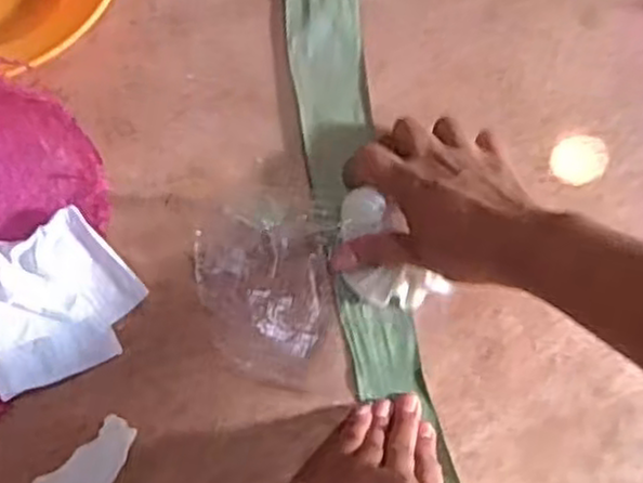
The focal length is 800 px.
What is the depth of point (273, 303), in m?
0.492
